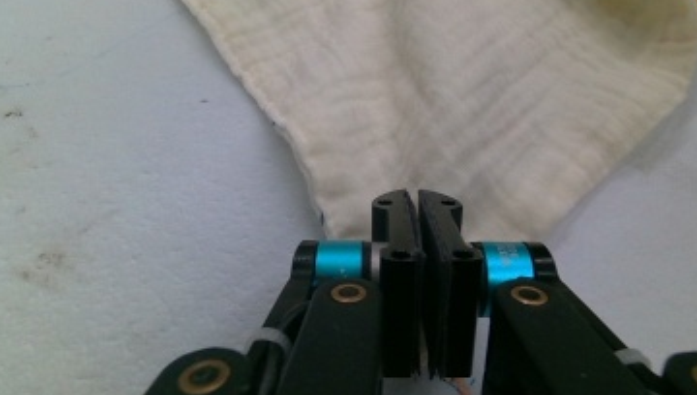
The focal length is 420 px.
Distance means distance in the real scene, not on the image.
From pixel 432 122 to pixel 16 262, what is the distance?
117mm

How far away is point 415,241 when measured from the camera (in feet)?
0.269

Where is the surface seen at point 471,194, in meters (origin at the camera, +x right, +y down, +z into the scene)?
(0.031, -0.001, 0.105)

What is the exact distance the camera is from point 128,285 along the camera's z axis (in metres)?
0.111

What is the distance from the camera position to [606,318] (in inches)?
4.19

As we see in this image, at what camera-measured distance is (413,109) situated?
0.399 ft

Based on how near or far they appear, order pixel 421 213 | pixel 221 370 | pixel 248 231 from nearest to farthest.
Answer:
pixel 221 370, pixel 421 213, pixel 248 231

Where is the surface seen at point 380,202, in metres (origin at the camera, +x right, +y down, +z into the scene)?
(0.007, 0.001, 0.095)

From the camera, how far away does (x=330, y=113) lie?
0.394 ft

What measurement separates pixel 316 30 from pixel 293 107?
0.123 feet

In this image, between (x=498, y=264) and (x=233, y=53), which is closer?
(x=498, y=264)

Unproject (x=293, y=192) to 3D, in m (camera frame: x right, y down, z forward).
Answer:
(-0.015, -0.001, 0.120)

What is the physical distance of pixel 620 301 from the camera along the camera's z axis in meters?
0.108

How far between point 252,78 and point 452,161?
75 mm

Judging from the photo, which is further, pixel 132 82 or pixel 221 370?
pixel 132 82

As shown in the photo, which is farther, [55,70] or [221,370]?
[55,70]

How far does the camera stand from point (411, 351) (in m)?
0.076

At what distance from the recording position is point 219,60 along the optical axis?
14.8cm

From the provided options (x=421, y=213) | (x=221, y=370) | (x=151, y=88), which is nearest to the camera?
(x=221, y=370)

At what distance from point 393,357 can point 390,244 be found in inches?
0.81

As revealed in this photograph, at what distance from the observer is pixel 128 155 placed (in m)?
0.130

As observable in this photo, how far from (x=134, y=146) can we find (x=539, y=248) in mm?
117

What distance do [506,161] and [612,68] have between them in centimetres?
6.9
